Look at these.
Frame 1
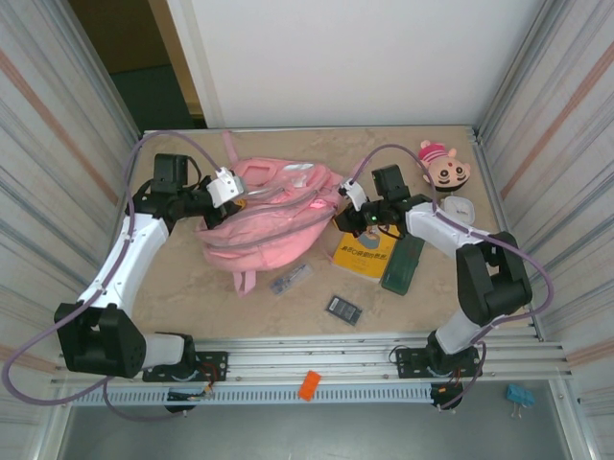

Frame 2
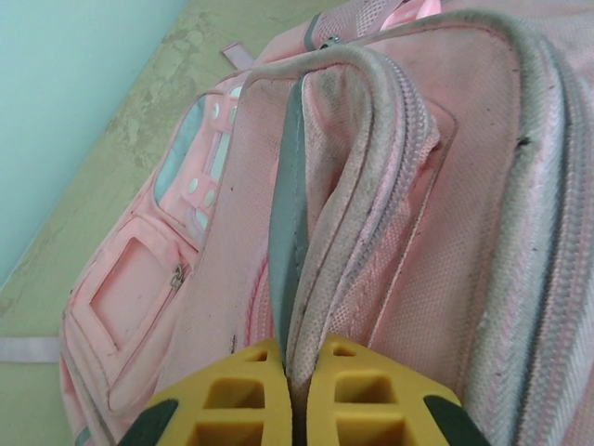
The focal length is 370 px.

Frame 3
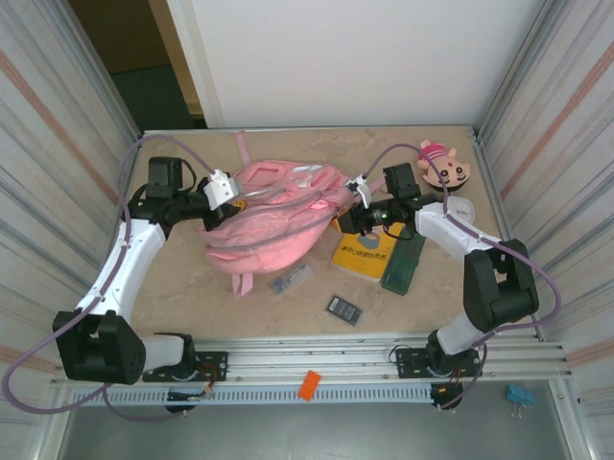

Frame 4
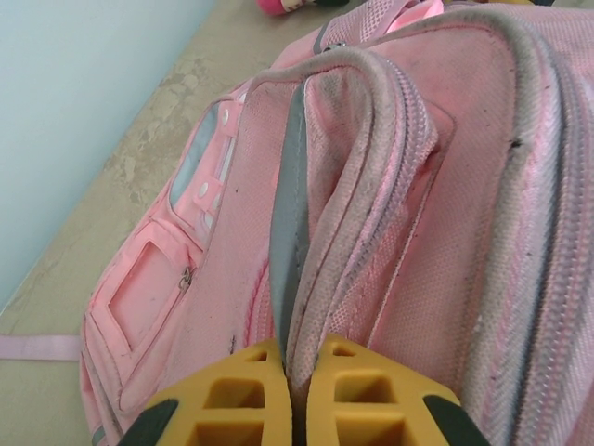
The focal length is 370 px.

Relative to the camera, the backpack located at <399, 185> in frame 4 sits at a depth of 0.082 m.
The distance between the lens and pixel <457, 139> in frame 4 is 0.098 m.
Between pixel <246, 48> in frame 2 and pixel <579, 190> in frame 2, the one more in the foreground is pixel <579, 190> in frame 2.
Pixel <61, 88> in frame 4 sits 0.519 m from the camera.
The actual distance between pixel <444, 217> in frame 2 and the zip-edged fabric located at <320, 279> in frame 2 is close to 0.039 m.
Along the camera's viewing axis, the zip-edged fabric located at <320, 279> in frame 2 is 0.077 m out.
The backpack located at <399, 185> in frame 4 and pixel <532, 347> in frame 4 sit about 0.043 m from each other.
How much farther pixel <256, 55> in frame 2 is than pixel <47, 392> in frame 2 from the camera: 0.136 m.
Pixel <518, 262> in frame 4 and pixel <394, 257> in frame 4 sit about 0.029 m from each other.
